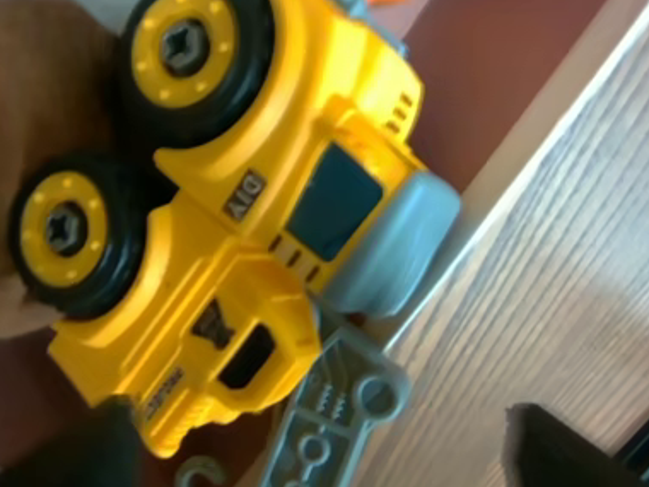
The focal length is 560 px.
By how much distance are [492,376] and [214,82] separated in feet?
0.80

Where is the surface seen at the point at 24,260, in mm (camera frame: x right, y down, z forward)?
(-57, 3, 105)

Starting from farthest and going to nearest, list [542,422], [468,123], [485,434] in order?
1. [485,434]
2. [468,123]
3. [542,422]

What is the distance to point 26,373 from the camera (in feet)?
0.54

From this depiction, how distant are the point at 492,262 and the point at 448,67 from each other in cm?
12.2

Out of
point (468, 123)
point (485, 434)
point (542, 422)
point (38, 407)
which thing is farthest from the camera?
point (485, 434)

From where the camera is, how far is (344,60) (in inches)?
3.81

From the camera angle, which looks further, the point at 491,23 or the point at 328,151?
the point at 491,23

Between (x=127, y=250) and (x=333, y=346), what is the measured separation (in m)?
0.04

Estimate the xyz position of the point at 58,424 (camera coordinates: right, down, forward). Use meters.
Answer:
(-0.076, 0.052, 0.160)

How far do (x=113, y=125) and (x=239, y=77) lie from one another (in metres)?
0.04

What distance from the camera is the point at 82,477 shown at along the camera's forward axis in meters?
0.07

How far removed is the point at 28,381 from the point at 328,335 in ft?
0.36

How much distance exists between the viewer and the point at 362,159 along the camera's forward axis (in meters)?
0.10

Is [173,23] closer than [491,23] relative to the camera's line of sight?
Yes

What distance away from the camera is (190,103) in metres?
0.09

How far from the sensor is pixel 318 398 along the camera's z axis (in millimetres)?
106

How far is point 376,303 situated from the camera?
10.2 cm

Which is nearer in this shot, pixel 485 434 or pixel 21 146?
pixel 21 146

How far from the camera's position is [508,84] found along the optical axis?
5.06 inches

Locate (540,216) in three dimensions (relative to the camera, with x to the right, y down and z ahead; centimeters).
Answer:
(9.6, -1.2, 24.6)

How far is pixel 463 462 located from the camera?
31.8cm

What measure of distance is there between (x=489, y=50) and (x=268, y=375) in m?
0.10
